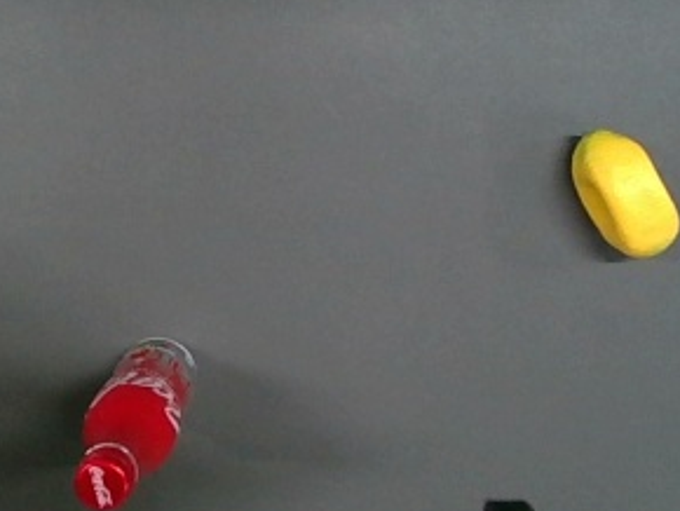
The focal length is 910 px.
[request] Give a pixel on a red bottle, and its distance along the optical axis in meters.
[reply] (132, 427), 0.475 metres
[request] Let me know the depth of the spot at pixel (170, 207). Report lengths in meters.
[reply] Approx. 0.597 metres
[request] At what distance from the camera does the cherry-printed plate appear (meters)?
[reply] Not in view
